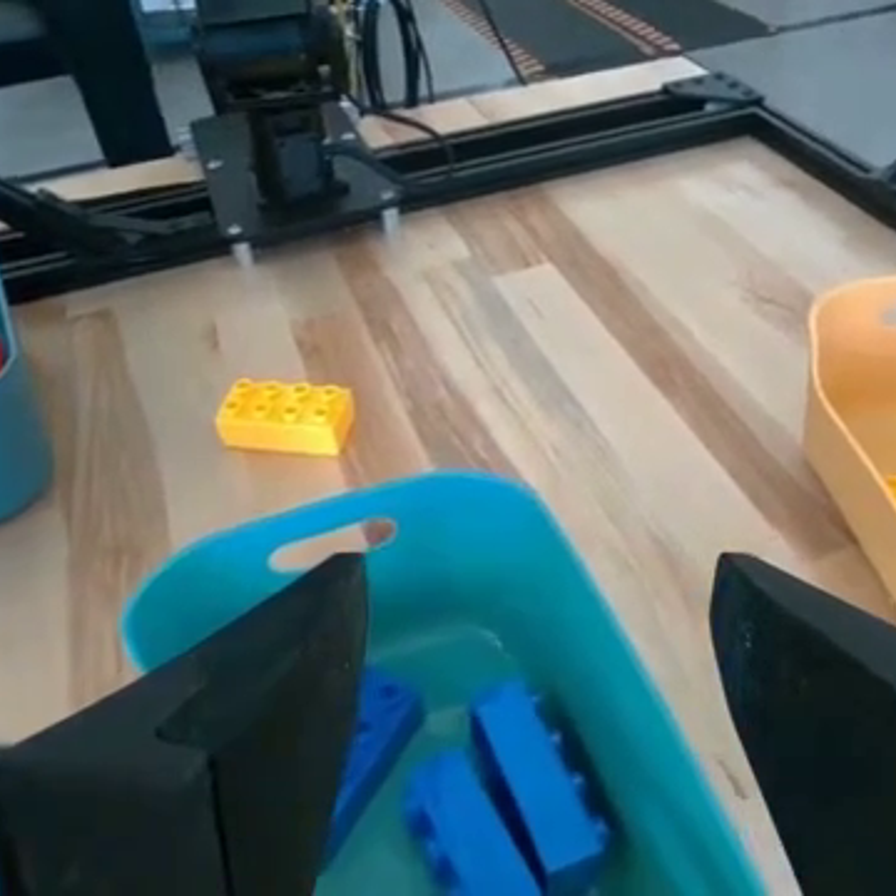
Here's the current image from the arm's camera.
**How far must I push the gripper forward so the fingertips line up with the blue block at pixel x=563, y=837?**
Looks like 9.1 centimetres.

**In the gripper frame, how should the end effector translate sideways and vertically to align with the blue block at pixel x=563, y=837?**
It's 1.9 centimetres right and 13.9 centimetres down in the gripper's frame.

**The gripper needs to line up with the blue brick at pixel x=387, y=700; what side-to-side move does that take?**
4.0 centimetres left, more or less.

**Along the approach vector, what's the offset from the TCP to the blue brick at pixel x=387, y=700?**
About 14.4 centimetres along the axis.

